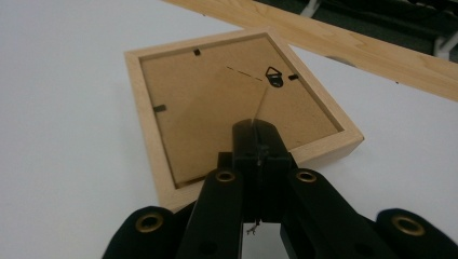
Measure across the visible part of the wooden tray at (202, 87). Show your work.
True size ≈ 11.8 cm
Opposite edges: (143, 132), (324, 88)
Size in pixels = √((324 − 143)² + (132 − 88)²) = 186 px
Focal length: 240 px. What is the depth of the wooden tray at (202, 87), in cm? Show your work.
Depth = focal length × true size / size in pixels = 240 × 11.8 / 186 = 15.2 cm
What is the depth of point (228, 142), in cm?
12.6
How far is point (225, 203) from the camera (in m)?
0.06
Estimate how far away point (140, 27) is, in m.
0.23
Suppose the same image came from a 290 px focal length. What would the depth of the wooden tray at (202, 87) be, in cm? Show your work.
Depth = focal length × true size / size in pixels = 290 × 11.8 / 186 = 18.4 cm
